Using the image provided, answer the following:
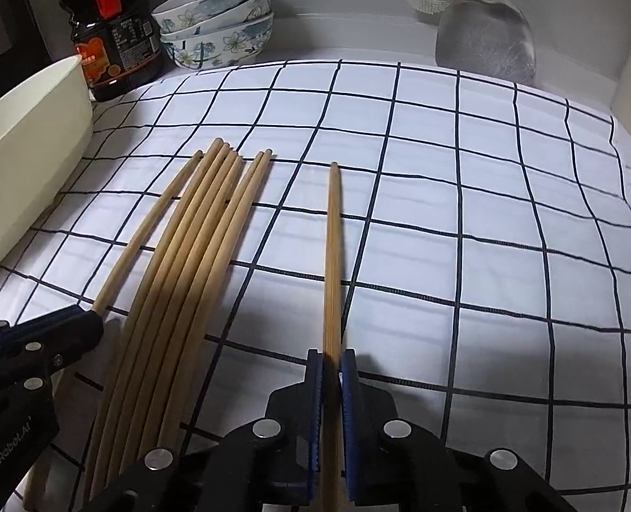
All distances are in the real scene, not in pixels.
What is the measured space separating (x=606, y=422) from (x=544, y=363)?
0.146 feet

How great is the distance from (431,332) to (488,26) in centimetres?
25.8

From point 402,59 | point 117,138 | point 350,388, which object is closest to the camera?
point 350,388

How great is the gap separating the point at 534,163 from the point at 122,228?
0.878ft

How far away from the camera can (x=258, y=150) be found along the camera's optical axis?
211 millimetres

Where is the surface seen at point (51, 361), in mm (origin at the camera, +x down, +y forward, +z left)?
(38, 99, 104)

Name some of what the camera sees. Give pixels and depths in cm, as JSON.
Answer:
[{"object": "lone chopstick", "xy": [334, 251], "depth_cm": 15.6}]

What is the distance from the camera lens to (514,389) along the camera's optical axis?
0.366ft

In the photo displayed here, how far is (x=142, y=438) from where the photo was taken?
10.6 centimetres

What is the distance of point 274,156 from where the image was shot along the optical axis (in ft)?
0.674

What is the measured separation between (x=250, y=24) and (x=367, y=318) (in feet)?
0.913

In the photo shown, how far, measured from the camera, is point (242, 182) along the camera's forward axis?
0.189 metres

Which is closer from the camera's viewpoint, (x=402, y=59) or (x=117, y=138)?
(x=117, y=138)

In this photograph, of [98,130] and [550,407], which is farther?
[98,130]

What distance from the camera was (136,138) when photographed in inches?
9.61

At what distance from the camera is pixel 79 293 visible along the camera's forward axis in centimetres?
15.6

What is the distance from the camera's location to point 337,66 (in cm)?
24.3

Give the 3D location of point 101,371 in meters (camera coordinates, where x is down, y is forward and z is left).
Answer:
(0.051, 0.128, 0.100)
